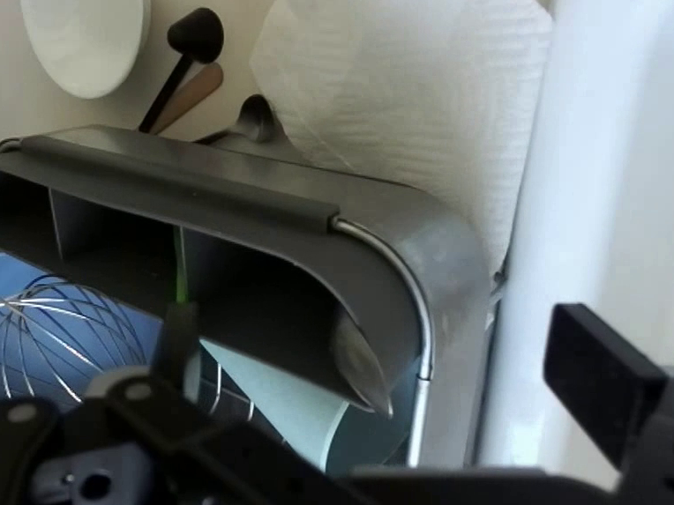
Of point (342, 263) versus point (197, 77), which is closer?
point (342, 263)

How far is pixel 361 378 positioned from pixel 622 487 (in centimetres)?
15.7

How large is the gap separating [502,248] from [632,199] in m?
0.063

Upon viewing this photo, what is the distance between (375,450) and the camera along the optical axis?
30.6 cm

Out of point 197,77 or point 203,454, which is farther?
point 197,77

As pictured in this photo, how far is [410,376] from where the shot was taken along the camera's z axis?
27.1 cm

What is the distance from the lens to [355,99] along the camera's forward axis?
35.8 cm

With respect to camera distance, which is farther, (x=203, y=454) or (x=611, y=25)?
(x=611, y=25)

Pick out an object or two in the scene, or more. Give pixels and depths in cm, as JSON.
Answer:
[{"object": "silver spoon", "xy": [363, 362], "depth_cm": 24.1}, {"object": "dish rack", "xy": [456, 280], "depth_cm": 28.3}]

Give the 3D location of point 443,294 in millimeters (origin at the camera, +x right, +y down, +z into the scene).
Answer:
(42, 17, 271)

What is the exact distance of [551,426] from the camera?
37.0cm

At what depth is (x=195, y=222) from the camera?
0.860 ft

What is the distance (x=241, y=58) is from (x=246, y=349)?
22.2 centimetres

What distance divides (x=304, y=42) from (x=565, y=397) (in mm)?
262

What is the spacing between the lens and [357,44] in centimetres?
34.2

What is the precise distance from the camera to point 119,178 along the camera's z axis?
312 millimetres

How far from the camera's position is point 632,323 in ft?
1.580

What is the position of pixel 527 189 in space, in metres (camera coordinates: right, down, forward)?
(0.092, -0.031, 0.335)
